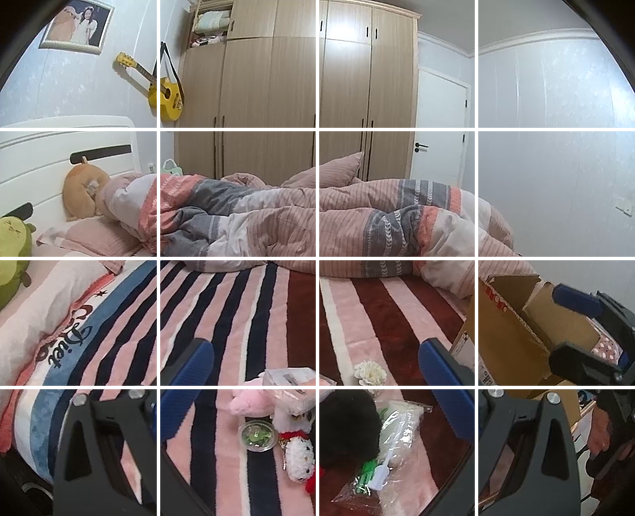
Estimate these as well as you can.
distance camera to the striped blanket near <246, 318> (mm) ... 451
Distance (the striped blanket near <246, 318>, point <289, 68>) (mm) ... 2038
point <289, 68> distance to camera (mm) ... 1504
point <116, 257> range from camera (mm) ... 573
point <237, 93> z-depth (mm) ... 1570
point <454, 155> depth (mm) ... 2406
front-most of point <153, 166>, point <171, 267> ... point <171, 267>
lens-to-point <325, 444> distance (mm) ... 213
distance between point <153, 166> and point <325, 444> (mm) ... 1999
